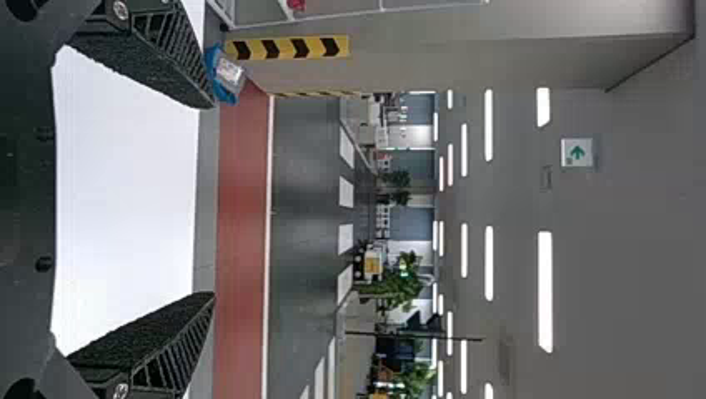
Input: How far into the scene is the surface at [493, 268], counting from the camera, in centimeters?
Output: around 606.8 centimeters
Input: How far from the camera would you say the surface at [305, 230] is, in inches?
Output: around 172.3 inches
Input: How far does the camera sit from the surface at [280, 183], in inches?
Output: around 137.1 inches
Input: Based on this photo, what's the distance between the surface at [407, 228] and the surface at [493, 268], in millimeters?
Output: around 5988 millimeters
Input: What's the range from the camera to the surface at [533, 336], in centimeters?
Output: around 425.5 centimeters
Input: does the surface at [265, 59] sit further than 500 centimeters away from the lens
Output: nope
